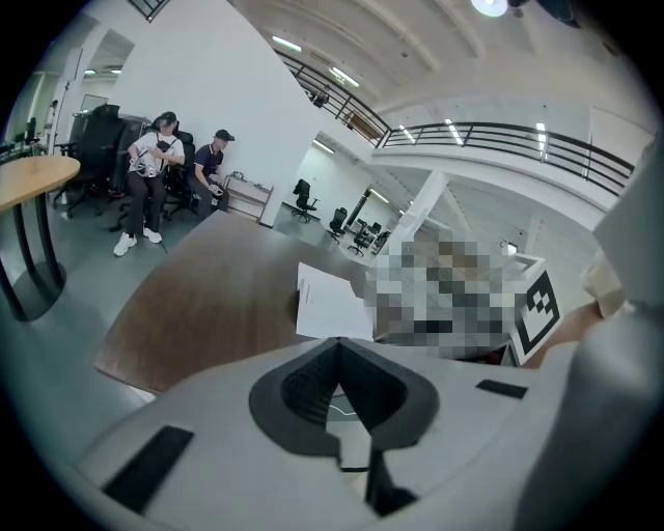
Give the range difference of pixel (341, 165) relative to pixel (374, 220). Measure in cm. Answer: -148
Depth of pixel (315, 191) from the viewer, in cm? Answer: 535
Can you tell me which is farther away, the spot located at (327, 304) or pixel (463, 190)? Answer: pixel (463, 190)
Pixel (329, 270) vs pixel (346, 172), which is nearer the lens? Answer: pixel (329, 270)
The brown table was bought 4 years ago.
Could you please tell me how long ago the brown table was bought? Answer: 4 years ago.
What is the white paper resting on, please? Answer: The white paper is on the brown table.
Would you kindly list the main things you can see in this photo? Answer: I can see a brown table, white paper, a black-and-white square marker, office chairs, people, a round wooden table, a balcony railing and a gripper.
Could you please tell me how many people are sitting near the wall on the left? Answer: Two people are sitting there.
